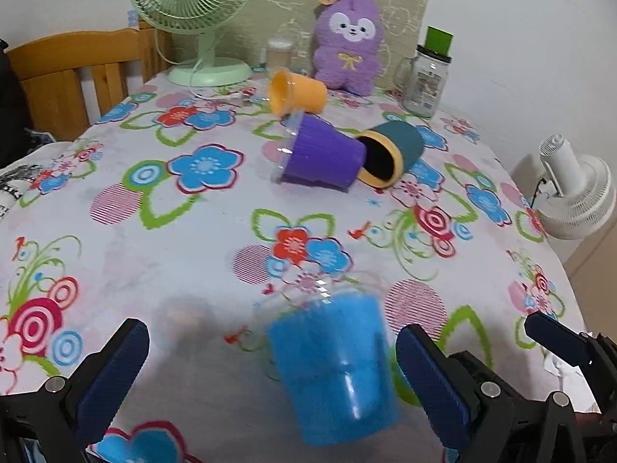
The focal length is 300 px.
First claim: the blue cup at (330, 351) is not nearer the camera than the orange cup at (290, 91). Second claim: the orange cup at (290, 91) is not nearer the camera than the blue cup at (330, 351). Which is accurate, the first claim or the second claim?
the second claim
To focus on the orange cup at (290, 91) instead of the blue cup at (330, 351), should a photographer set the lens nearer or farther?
farther
